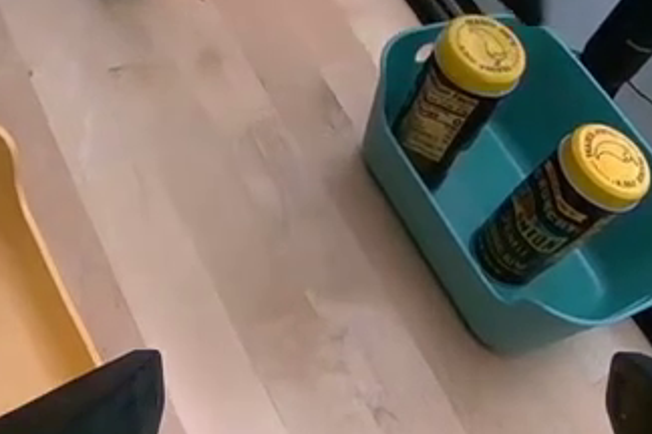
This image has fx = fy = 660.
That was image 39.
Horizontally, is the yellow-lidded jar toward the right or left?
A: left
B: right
B

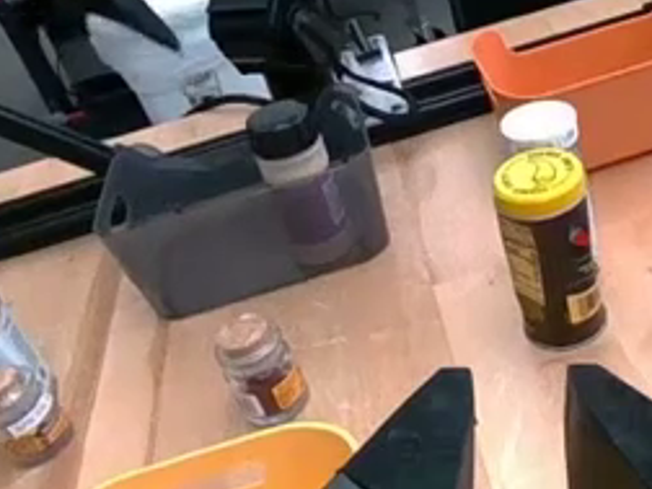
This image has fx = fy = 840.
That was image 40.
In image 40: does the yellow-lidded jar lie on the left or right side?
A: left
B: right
B

